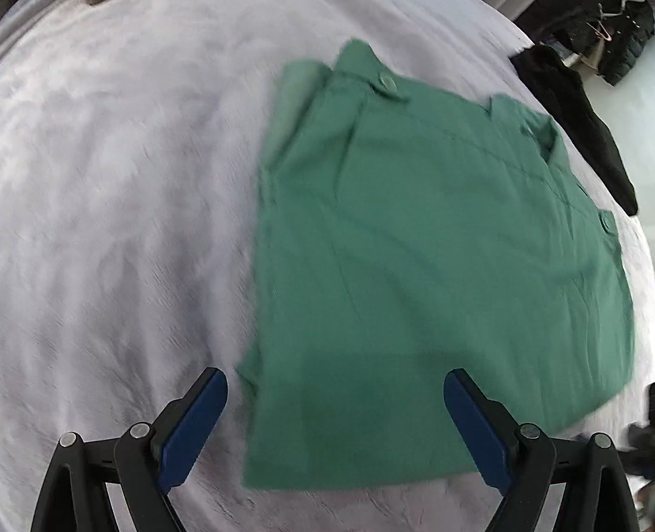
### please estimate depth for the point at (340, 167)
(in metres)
0.157 metres

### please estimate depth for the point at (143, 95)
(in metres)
0.154 metres

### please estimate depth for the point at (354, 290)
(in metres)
0.139 metres

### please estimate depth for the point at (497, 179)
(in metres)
0.192 metres

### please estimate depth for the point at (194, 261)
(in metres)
0.133 metres

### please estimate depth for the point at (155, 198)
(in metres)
0.136 metres

